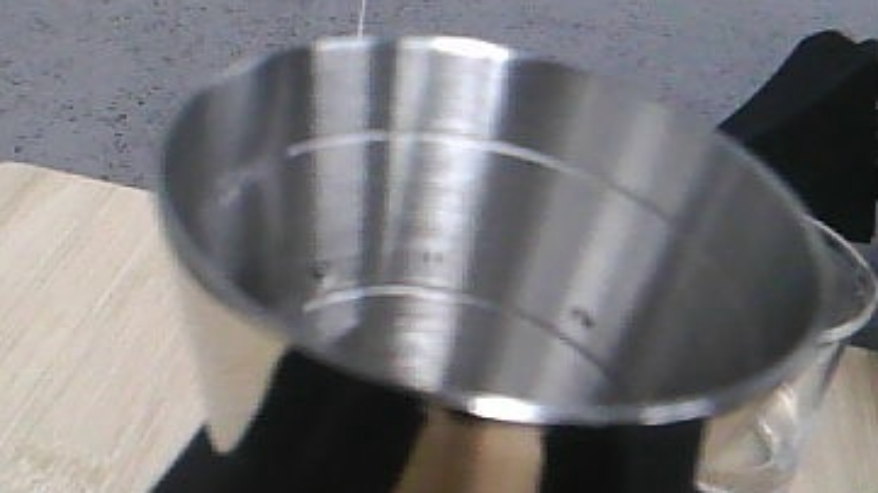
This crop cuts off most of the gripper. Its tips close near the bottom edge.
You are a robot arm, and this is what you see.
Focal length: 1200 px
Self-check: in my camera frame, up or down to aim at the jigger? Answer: Up.
